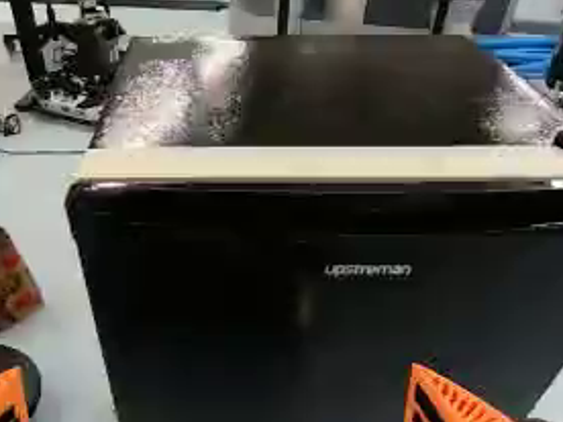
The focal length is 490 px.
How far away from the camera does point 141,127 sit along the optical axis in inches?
17.69

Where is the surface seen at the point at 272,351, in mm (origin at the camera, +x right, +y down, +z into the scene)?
(-9, 133, 450)

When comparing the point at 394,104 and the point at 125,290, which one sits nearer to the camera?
the point at 125,290

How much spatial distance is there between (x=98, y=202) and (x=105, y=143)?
0.09 m

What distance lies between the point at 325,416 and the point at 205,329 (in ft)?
0.64

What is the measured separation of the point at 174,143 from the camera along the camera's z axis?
0.43 metres

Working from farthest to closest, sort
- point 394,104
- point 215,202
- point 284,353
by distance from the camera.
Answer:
point 394,104
point 284,353
point 215,202

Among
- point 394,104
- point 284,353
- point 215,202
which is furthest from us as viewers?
point 394,104

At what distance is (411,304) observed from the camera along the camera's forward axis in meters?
0.43

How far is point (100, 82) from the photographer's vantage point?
2288mm

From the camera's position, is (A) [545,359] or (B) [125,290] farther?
(A) [545,359]

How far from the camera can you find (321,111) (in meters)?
0.50

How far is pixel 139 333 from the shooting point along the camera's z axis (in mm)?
420

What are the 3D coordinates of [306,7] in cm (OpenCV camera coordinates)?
(13.5, -125.6, 328.9)

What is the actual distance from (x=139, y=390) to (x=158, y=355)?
6.1 cm

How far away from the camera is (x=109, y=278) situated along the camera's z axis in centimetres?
38.2

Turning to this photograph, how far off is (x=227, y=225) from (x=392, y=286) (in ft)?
0.50

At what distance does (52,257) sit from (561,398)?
1441 millimetres

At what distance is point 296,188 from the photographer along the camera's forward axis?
382mm

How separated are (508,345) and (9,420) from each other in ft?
1.49

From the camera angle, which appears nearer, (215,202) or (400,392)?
(215,202)

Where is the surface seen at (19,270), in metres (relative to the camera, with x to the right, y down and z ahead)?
(-0.668, 0.148, 1.157)

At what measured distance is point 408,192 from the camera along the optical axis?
39.0 centimetres
